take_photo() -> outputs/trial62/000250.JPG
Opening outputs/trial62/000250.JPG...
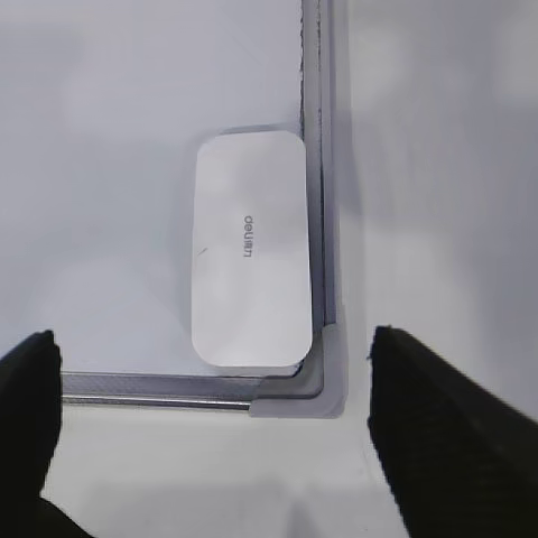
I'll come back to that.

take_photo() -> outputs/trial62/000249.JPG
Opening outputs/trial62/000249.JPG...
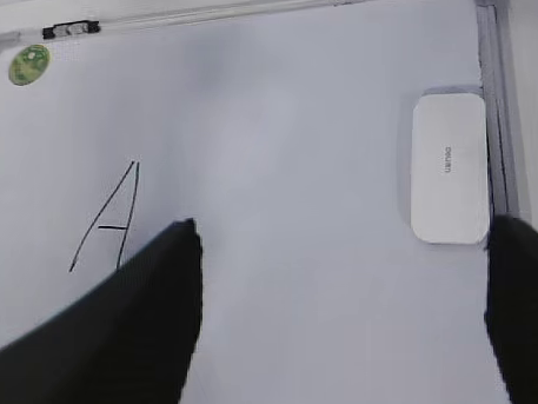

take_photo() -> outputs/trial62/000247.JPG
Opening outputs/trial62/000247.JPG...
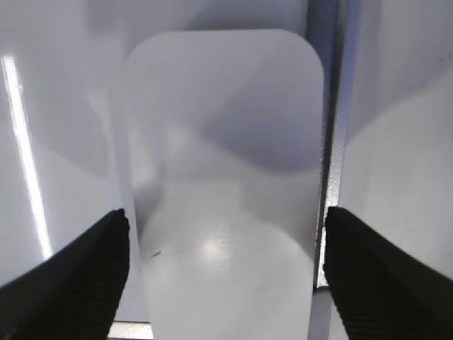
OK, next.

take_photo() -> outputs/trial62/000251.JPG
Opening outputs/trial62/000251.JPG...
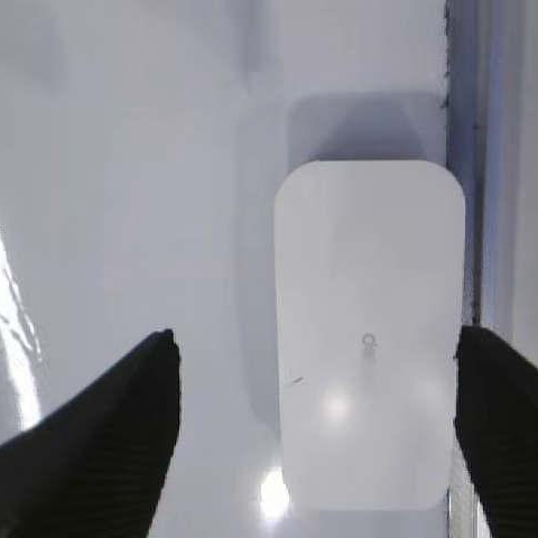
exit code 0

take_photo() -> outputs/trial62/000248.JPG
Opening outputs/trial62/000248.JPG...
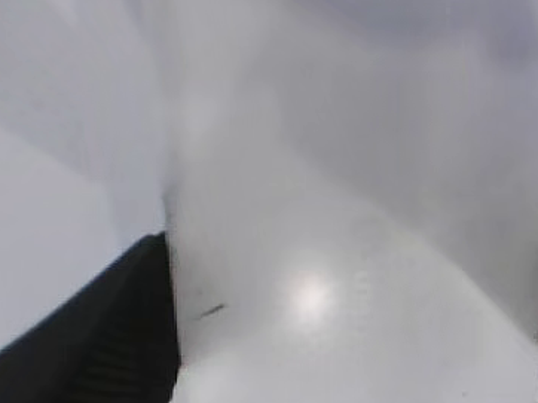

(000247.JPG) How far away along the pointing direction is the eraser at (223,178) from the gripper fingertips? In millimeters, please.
approximately 6 millimetres
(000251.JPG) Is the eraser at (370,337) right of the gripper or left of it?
right
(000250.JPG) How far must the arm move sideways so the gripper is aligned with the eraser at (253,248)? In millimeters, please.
right: 27 millimetres
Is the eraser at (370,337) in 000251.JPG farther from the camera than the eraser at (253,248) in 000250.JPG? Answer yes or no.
no
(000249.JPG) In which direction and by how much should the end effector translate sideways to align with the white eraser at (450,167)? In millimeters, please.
right: 95 millimetres
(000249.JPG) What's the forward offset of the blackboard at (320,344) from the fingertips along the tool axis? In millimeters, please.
approximately 258 millimetres
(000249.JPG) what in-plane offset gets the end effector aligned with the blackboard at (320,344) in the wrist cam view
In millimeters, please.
left: 12 millimetres, then down: 277 millimetres
